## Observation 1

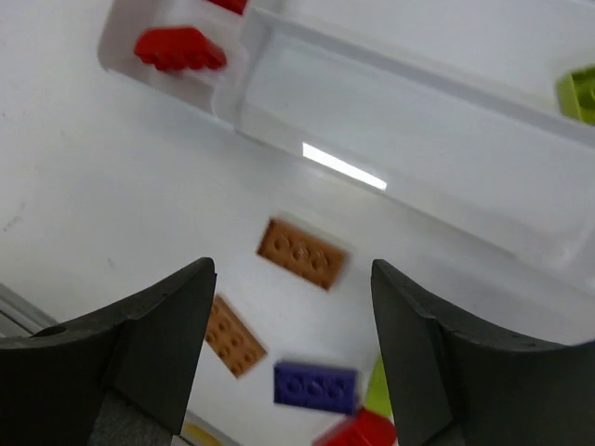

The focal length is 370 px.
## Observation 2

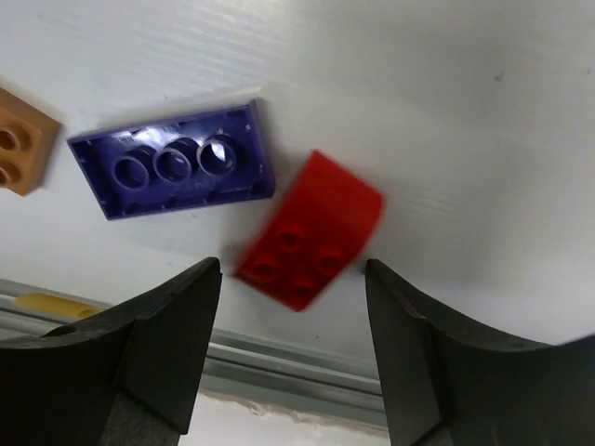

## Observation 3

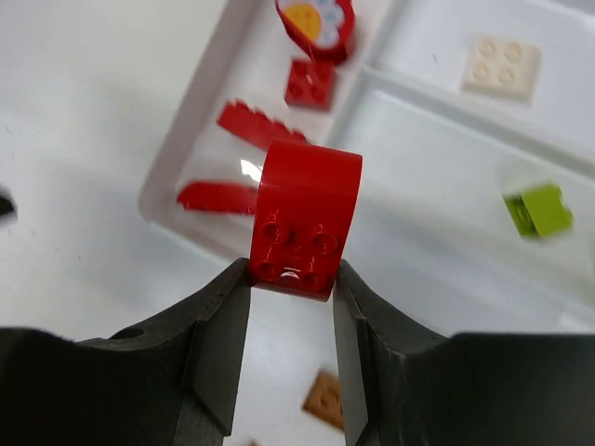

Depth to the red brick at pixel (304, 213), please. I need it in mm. 122
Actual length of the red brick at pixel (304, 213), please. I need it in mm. 55
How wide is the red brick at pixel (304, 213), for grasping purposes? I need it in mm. 32
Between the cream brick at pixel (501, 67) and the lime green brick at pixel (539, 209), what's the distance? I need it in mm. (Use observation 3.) 97
